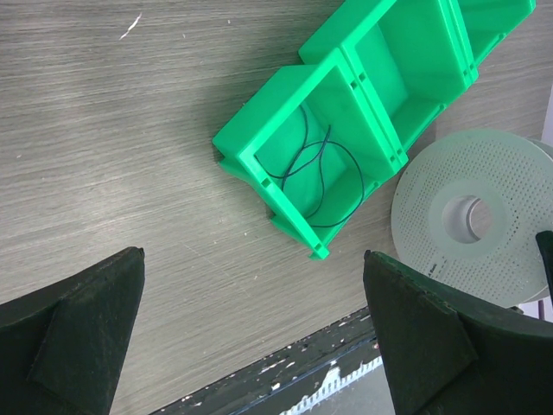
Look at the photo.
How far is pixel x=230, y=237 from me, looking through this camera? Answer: About 382mm from the camera.
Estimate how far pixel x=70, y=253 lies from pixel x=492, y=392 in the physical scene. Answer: Around 313mm.
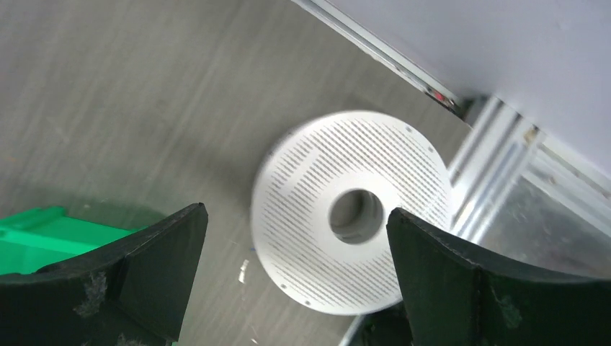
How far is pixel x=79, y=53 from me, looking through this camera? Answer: About 303mm from the camera.
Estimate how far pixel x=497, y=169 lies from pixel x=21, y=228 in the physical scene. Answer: Around 495mm.
